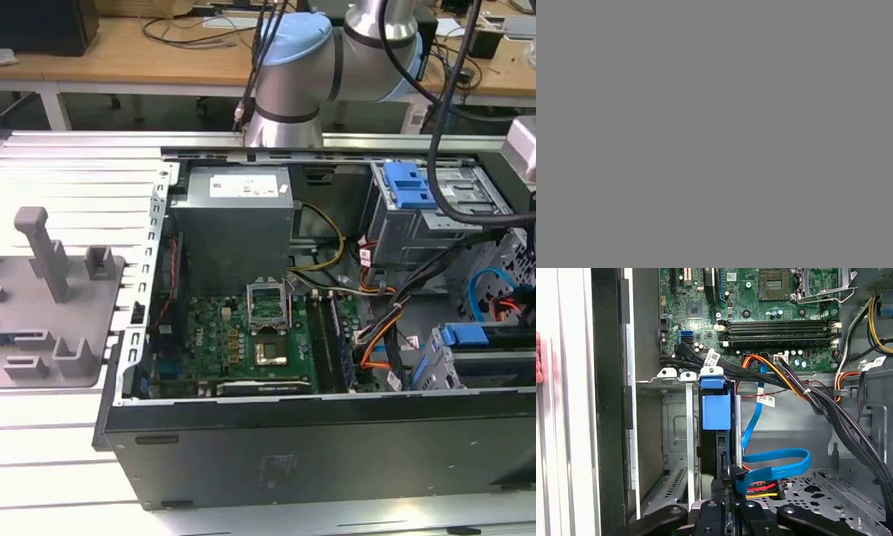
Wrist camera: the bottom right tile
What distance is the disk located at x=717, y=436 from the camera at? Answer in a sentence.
I'd estimate 17.4 cm.
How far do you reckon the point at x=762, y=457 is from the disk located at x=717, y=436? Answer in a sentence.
I'd say 6.1 cm.
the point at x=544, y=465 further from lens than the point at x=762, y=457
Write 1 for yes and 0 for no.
1
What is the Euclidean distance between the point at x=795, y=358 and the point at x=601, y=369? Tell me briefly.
Estimated: 24.3 cm.
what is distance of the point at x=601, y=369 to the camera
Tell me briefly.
15.4 cm.
